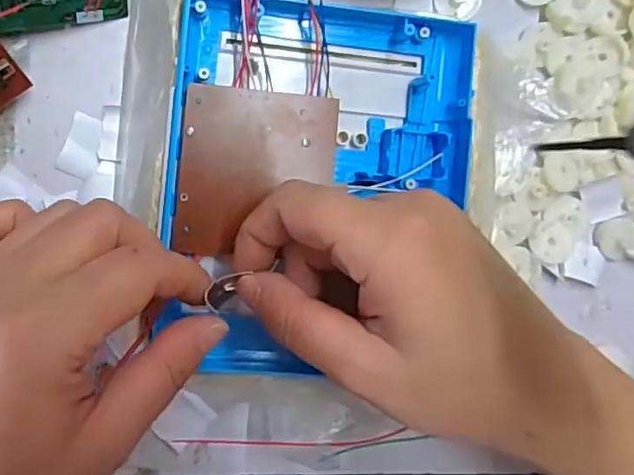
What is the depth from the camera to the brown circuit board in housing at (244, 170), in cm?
24.8
